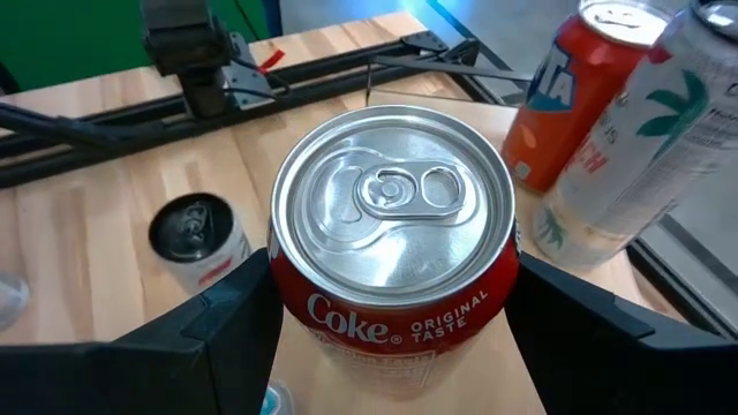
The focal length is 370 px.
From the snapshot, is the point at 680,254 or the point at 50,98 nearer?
the point at 50,98

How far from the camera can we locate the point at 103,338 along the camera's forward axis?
0.347 m

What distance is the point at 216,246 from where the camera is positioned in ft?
0.784

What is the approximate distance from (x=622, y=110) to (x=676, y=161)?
3.2 centimetres

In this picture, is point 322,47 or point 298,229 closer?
point 298,229

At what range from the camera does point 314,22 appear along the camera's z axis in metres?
2.254

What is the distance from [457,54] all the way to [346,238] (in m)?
0.591

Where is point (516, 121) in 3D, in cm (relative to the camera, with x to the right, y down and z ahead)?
(10.8, -5.9, 26.9)

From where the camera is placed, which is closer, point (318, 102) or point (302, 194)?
point (302, 194)

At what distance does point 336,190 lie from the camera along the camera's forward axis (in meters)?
0.089

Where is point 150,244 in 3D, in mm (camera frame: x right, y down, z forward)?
(-136, 26, 234)

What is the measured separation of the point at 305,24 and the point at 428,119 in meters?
2.420

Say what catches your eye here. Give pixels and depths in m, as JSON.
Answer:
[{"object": "red Coke can", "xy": [392, 254], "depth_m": 0.080}]

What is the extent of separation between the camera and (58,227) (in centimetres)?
41.5

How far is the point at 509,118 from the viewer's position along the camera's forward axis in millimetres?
334

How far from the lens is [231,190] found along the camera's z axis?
45.5cm

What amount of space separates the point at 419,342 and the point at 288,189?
0.045 meters

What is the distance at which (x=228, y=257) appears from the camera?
0.816 ft
